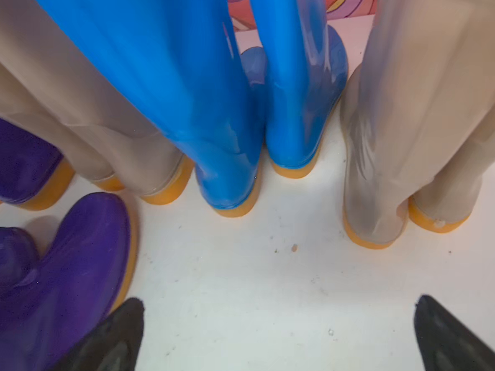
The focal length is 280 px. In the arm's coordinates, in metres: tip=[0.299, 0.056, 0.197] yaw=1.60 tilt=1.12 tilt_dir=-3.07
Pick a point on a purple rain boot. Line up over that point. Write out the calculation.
Purple rain boot: pixel (16, 331)
Spot straight below the gripper: (300, 355)
Error right in the picture ≈ -0.226 m
Error up in the picture ≈ 0.011 m
Picture right, in the arm's axes = (cos(yaw), sin(yaw)) = (cos(1.60), sin(1.60)) = (-0.029, 1.000)
Picture up, in the arm's axes = (-sin(yaw), cos(yaw)) = (-1.000, -0.029)
Move = error right × picture right + error up × picture up = -0.226 × (-0.029, 1.000) + 0.011 × (-1.000, -0.029) = (-0.004, -0.226) m
Goal = tip + move = (0.299, 0.056) + (-0.004, -0.226) = (0.295, -0.170) m
Length of the move = √((-0.004)² + (-0.226)²) = 0.226 m
Already lined up (within 0.02 m)? 0.226 ≥ 0.02, so no
